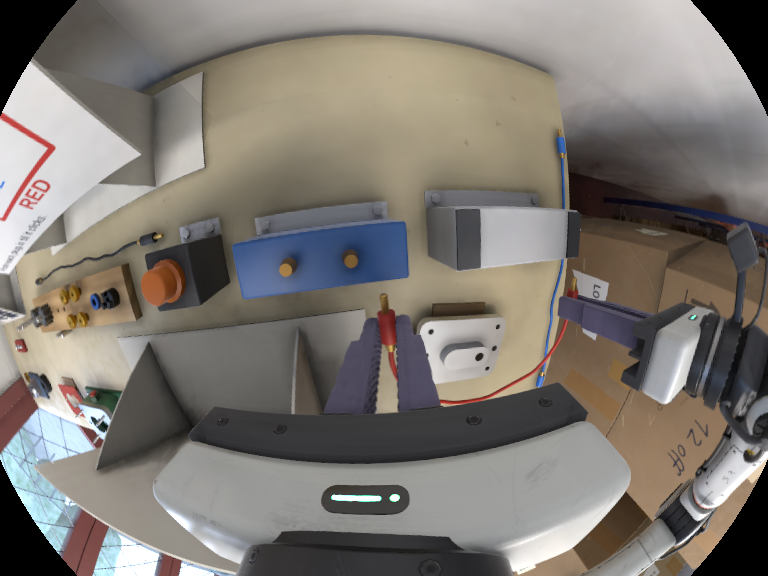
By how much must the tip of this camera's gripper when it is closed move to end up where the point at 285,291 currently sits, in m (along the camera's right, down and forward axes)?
(-0.087, -0.031, -0.002)

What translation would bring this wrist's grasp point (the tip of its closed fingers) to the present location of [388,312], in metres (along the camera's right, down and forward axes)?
(0.000, -0.016, -0.013)

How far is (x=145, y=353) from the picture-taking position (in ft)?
0.797

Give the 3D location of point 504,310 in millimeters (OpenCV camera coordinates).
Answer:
(180, 34, 349)

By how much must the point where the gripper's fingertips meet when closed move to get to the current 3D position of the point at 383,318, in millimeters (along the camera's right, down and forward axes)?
(-4, -11, -17)

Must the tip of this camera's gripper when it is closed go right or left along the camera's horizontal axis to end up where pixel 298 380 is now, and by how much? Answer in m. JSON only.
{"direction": "left", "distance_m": 0.092}

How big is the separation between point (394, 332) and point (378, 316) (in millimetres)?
18

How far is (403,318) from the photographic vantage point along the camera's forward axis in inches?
7.50

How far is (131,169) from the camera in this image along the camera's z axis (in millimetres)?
156

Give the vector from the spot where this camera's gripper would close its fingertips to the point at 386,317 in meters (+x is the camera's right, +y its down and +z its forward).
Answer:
(-0.002, -0.012, -0.017)

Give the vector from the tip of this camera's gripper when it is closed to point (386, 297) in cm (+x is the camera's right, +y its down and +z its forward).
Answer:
(-0.2, -2.7, -1.7)

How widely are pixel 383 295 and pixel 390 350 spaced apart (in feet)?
0.155

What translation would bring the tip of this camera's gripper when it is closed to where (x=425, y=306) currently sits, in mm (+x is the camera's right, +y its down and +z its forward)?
(49, -11, 116)

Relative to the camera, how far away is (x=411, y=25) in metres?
0.192

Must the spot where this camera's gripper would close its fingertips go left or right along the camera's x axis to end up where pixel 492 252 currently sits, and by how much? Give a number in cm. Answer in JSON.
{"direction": "right", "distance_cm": 10.1}

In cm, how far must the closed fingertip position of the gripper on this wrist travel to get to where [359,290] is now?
10.4

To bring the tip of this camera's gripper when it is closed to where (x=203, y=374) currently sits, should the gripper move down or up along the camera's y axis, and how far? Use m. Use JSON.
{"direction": "down", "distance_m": 0.091}

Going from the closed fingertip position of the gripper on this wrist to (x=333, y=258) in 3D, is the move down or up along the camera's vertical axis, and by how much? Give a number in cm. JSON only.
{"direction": "up", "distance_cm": 5.8}

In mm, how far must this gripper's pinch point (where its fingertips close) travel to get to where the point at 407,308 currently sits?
115
